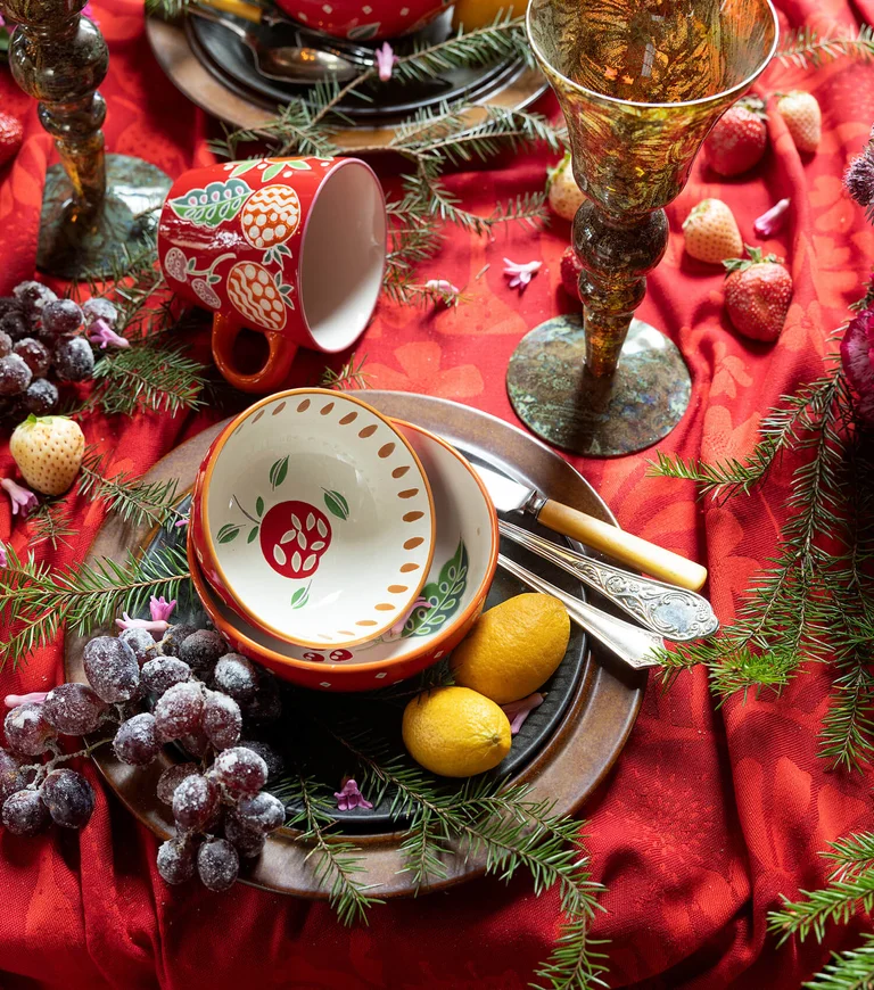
[request] The hand-painted ceramic bowl at 428,616 — how wide is it in reality (cm)? Tell me briefly.
[reply] The hand-painted ceramic bowl at 428,616: about 15.0 cm.
[request] The goblet foot at 593,398 — how wide is it in reality (cm)? Tell me briefly.
[reply] The goblet foot at 593,398: about 11.3 cm.
[request] The dark brown charger plate at 544,774 — how wide is it in reality (cm)? Tell me briefly.
[reply] The dark brown charger plate at 544,774: about 29.0 cm.
[request] Please, the length of the black ceramic plate at 390,704 (cm)? Tell me briefly.
[reply] I make the black ceramic plate at 390,704 about 23.1 cm.
[request] Looking at this photo, is the goblet foot at 593,398 or the dark brown charger plate at 544,774 farther from where the picture was taken? Tell me briefly.
[reply] The goblet foot, it's more distant.
